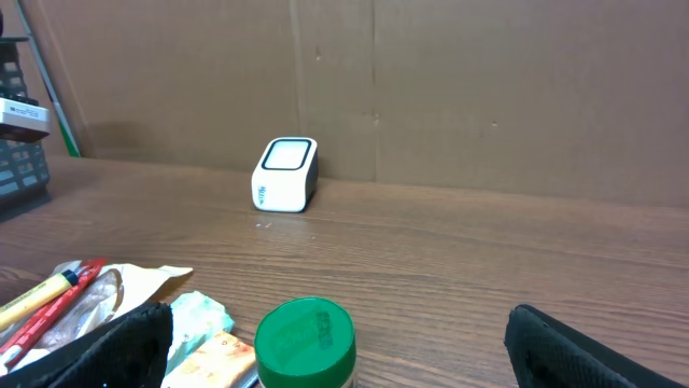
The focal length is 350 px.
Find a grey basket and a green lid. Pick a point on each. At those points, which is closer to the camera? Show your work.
Grey basket: pixel (25, 177), depth ≈ 60.2 cm
Green lid: pixel (305, 344), depth ≈ 22.1 cm
Depths: 22.1 < 60.2
Closer: green lid
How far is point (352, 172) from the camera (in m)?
0.673
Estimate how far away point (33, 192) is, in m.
0.622
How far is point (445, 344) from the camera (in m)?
0.312
